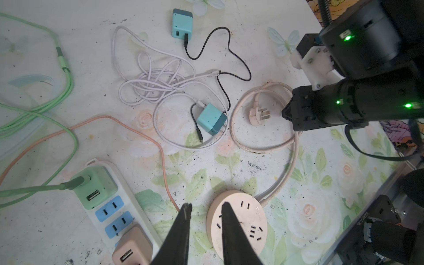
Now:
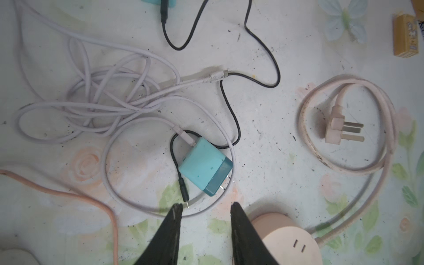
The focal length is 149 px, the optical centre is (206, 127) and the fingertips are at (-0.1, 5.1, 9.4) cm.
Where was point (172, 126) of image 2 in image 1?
[192, 98]
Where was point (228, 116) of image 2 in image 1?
[223, 96]
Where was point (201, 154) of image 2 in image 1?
[209, 110]
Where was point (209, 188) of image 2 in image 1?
[214, 128]
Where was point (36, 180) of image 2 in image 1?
[122, 122]
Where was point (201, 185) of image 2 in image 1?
[210, 126]
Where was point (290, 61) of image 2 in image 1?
[256, 67]
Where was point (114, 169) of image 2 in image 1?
[160, 122]
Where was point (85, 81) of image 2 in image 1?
[148, 74]
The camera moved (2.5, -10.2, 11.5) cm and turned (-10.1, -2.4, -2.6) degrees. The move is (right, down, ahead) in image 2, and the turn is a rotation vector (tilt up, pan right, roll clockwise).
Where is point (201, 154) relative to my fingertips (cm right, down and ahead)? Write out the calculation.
Match in image 1: (209, 110)
Lens distortion: small
With the camera's turn undone = (209, 110) rotated by (10.1, 2.4, 2.6) degrees = (217, 83)
Parallax in y = 83 − 154 = -71 px
Pixels from centre = 83 − 127 = -44 px
Depth = (focal length × move down − pixels from centre × move ahead) ÷ parallax = (149 × (-10.2) − (-44) × 11.5) ÷ (-71) = (-1519.8 − (-506)) ÷ (-71) = -1013.8 ÷ (-71) = 14.3 cm
Right of the camera ≈ -0.5 cm
Down from the camera ≈ 2.4 cm
Offset = (right, down, depth) − fingertips = (-0.5, 2.4, 14.3) − (-0.1, 5.1, 9.4) = (-0.4, -2.7, 4.9) cm
Would closing now pinch that exact spot? no
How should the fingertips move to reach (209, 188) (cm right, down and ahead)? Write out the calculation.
Match in image 1: (214, 128)
Lens distortion: small
With the camera's turn undone = (214, 128) rotated by (10.1, 2.4, 2.6) degrees = (221, 102)
Parallax in y = 102 − 188 = -86 px
Pixels from centre = 102 − 127 = -25 px
Depth = (focal length × move down − pixels from centre × move ahead) ÷ parallax = (149 × (-10.2) − (-25) × 11.5) ÷ (-86) = (-1519.8 − (-287.5)) ÷ (-86) = -1232.3 ÷ (-86) = 14.3 cm
Right of the camera ≈ 0.2 cm
Down from the camera ≈ 5.5 cm
Offset = (right, down, depth) − fingertips = (0.2, 5.5, 14.3) − (-0.1, 5.1, 9.4) = (0.3, 0.4, 4.9) cm
Would closing now pinch that exact spot? no
